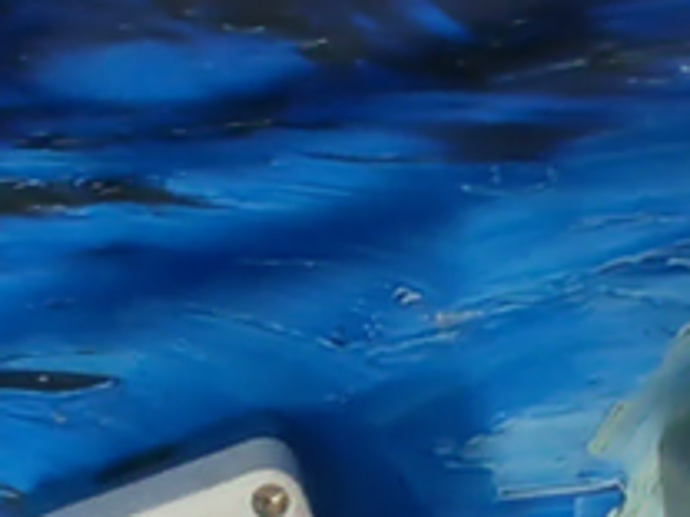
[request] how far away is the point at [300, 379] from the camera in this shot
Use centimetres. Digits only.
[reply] 37.0
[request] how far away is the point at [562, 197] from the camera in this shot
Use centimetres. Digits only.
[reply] 36.9
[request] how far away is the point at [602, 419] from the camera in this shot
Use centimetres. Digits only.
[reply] 37.5
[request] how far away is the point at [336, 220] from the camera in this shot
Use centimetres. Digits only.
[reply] 36.5
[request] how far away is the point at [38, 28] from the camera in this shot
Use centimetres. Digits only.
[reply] 35.7
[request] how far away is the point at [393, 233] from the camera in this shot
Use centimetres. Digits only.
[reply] 36.6
